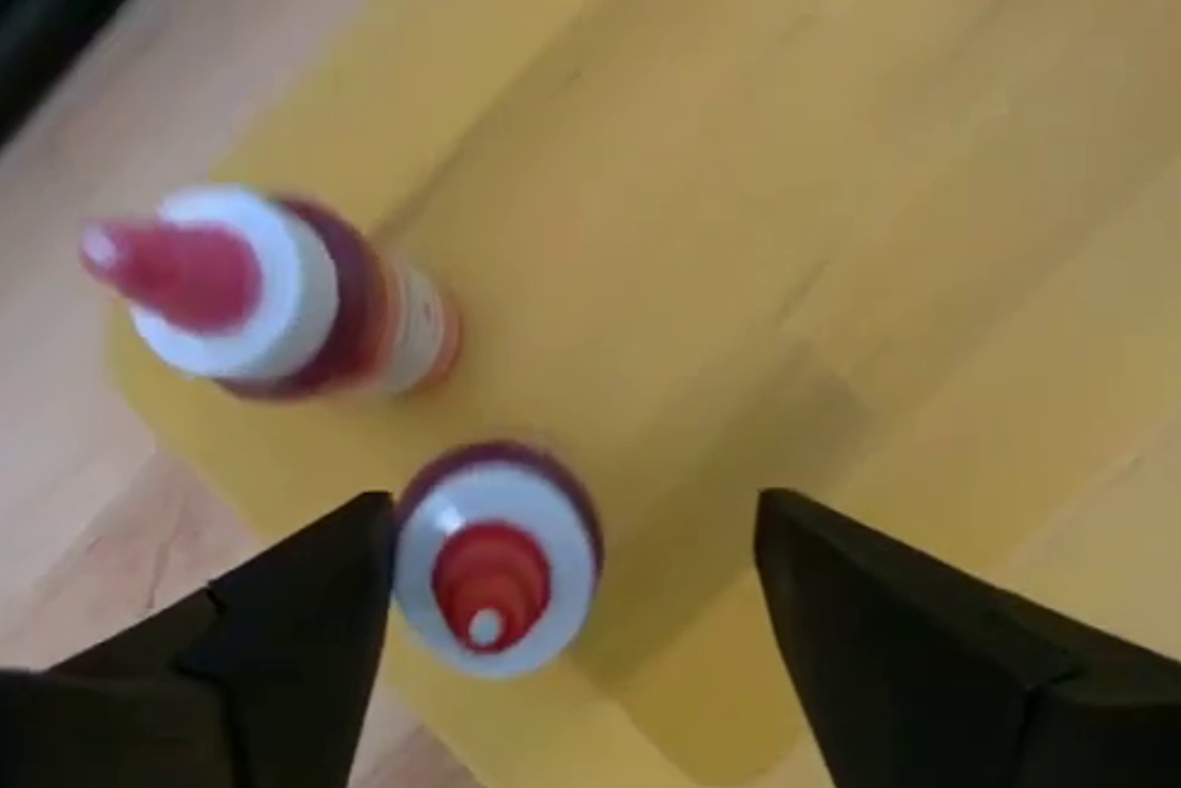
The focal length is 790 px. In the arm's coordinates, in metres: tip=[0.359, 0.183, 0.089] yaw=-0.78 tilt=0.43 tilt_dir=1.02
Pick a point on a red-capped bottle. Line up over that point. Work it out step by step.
Red-capped bottle: pixel (493, 558)
Going straight down, the gripper lands at: (582, 530)
Gap right in the picture: about -0.011 m
Gap up in the picture: about -0.002 m
Picture right, in the arm's axes = (cos(yaw), sin(yaw)) = (cos(-0.78), sin(-0.78)) = (0.711, -0.703)
Picture up, in the arm's axes = (-sin(yaw), cos(yaw)) = (0.703, 0.711)
Move = gap right * picture right + gap up * picture up = -0.011 * (0.711, -0.703) + (-0.002) * (0.703, 0.711) = (-0.009, 0.006) m
New position = tip + move = (0.359, 0.183) + (-0.009, 0.006) = (0.350, 0.189) m
Distance to move = sqrt((-0.009)^2 + 0.006^2) = 0.011 m
Lined up to begin with (within 0.02 m)? 0.011 < 0.02, so yes
